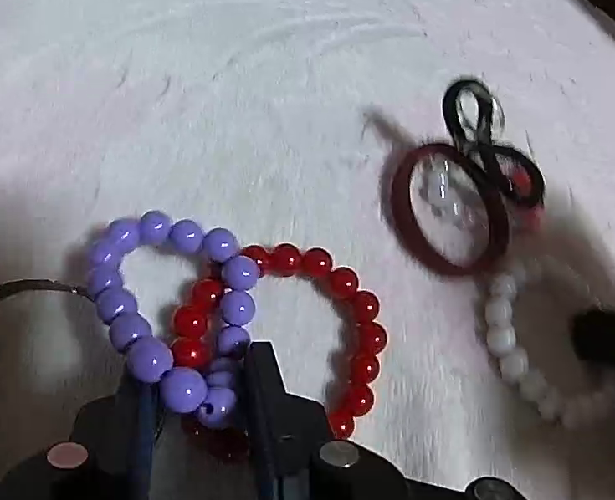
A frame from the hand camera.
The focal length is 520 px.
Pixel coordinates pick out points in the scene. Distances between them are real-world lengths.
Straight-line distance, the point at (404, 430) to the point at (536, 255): 9.8 cm.
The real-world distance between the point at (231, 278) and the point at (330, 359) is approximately 3.6 cm.
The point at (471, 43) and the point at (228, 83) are 17.2 cm apart.
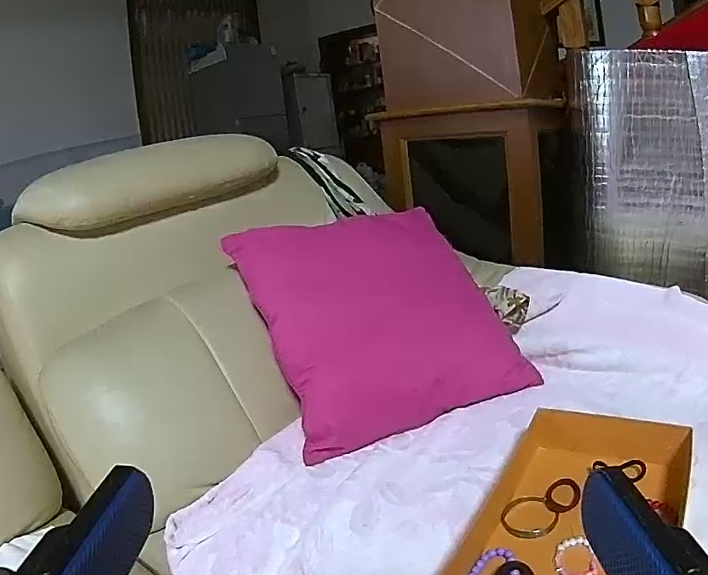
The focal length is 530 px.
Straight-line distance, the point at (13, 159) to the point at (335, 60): 326.3 cm.
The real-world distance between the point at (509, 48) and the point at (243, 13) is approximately 459.4 cm.
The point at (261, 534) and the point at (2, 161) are 397.7 cm apart.
